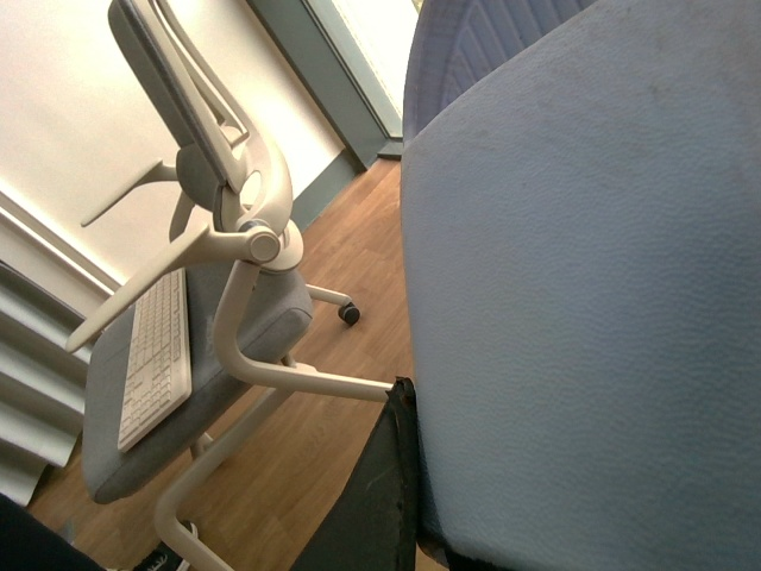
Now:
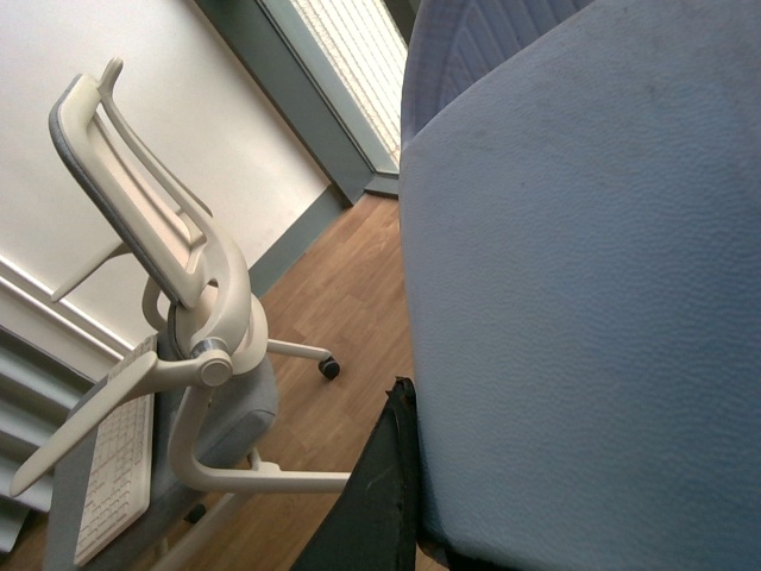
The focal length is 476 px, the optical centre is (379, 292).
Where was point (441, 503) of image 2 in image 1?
on the gripper
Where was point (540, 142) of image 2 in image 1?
on the gripper
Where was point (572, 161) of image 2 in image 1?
on the gripper
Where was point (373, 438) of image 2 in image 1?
on the gripper
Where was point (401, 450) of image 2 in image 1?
on the gripper
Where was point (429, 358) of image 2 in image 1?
on the gripper
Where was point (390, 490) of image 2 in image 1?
on the gripper
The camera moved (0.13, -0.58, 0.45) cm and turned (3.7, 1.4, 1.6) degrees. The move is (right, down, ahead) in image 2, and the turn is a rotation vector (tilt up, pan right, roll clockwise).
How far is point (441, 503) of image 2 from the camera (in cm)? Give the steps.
In image 1: it moves with the camera, so can't triangulate
Depth ~ 7.4 cm
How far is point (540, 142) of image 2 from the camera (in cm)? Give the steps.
In image 1: it moves with the camera, so can't triangulate
Depth ~ 6.8 cm
